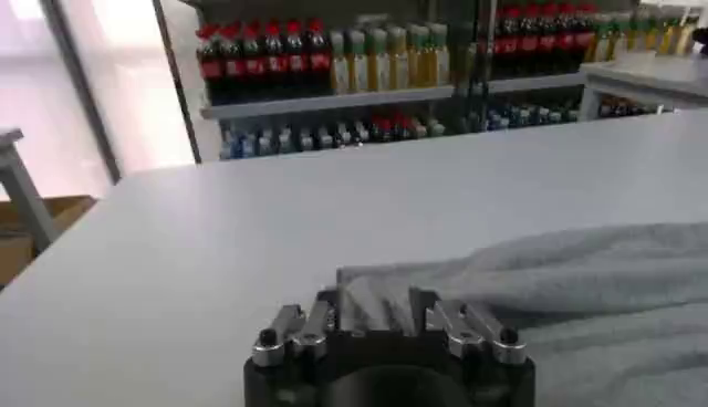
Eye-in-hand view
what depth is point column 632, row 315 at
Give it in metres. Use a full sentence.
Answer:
The distance between the lens and point column 632, row 315 is 0.237 metres.
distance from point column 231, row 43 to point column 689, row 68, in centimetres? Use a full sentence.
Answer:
In the real scene, point column 231, row 43 and point column 689, row 68 are separated by 135.4 centimetres, point to point.
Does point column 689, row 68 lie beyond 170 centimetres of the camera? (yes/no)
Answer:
No
